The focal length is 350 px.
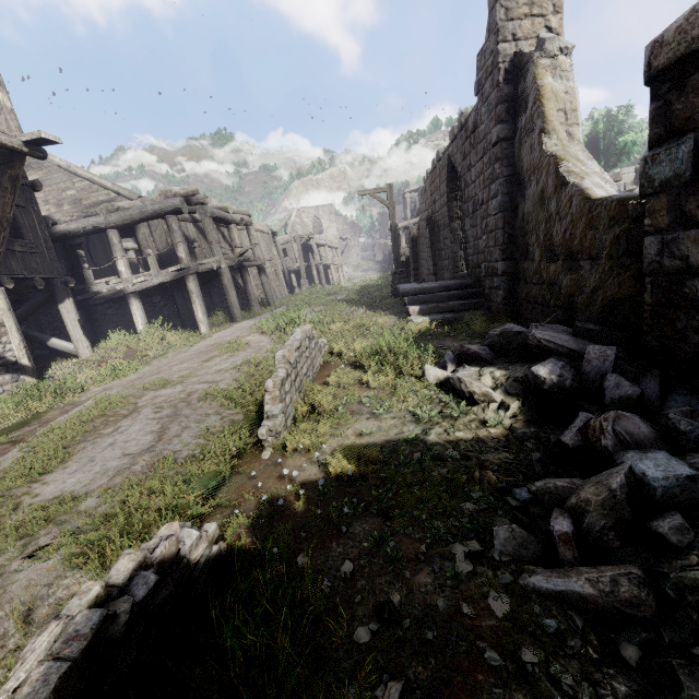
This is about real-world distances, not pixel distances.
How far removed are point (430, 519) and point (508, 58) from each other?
8872 millimetres

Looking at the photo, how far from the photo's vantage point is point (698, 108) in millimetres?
3119

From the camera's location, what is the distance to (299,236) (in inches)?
1101

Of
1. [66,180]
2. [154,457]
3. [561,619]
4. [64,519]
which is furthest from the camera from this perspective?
[66,180]

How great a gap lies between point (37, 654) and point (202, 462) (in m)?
2.61

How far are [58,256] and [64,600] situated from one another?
55.7 feet

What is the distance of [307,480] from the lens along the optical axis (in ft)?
12.6

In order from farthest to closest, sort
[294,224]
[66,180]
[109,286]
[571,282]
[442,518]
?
[294,224] > [66,180] > [109,286] > [571,282] > [442,518]

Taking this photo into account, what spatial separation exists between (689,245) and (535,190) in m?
3.99

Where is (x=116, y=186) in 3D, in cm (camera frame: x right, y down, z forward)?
(-968, -678, 1451)

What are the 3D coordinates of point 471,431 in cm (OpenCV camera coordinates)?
(148, 100, 425)

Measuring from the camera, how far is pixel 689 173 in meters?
3.28

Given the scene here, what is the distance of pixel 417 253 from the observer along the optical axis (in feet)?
71.1

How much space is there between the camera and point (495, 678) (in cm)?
199

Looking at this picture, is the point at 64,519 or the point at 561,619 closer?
the point at 561,619

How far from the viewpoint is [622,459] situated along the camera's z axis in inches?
108

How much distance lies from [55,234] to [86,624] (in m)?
15.7

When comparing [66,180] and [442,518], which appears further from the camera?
[66,180]

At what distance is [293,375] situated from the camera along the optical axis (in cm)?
541

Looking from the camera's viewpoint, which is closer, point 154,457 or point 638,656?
point 638,656

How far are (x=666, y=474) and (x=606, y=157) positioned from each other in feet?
129

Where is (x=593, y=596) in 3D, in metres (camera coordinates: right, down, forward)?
(1.53, 1.55, 2.18)

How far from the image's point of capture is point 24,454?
4777mm
